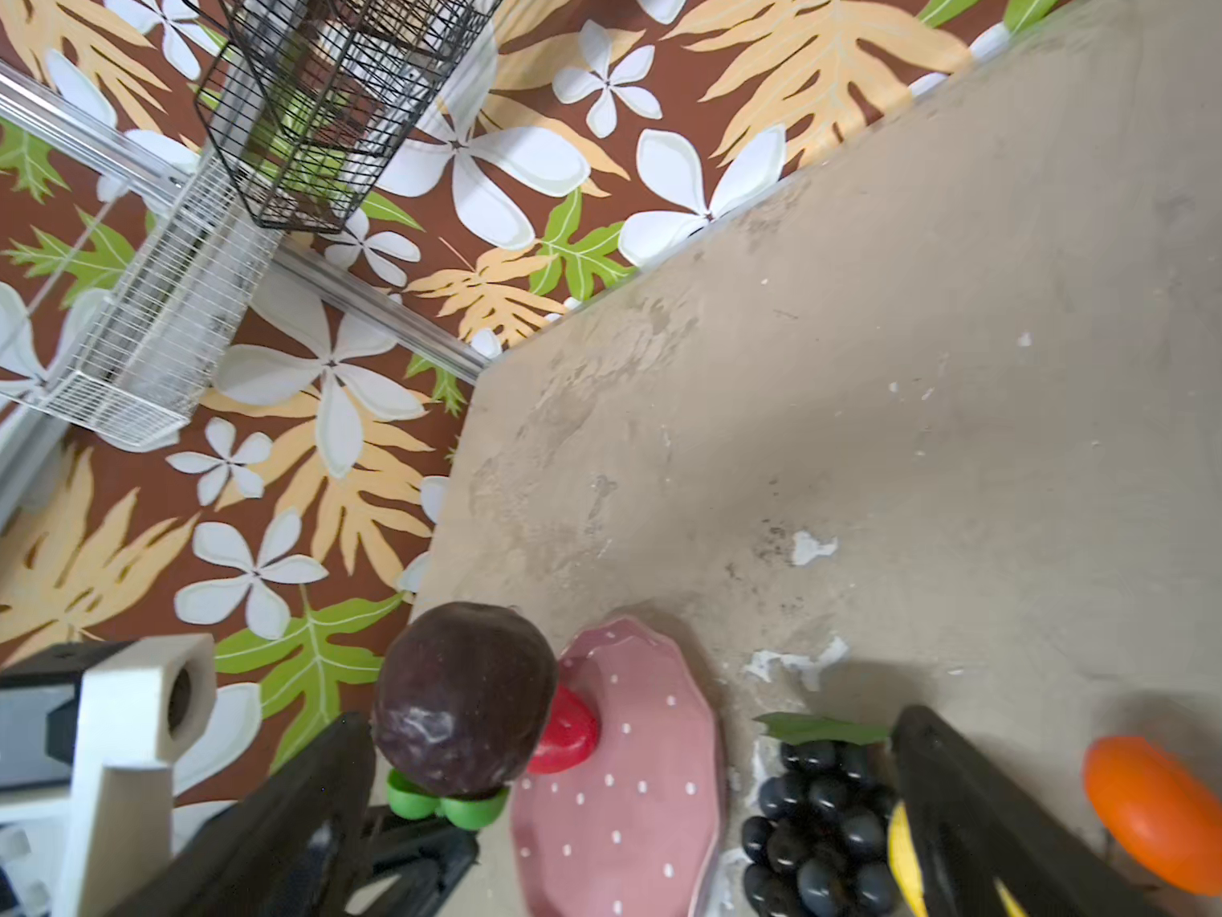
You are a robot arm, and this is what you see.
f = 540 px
Measured from the camera, the closer of the pink dotted fruit bowl and the dark bumpy avocado is the dark bumpy avocado.
Measured across, the dark bumpy avocado comes to 5.5 cm.
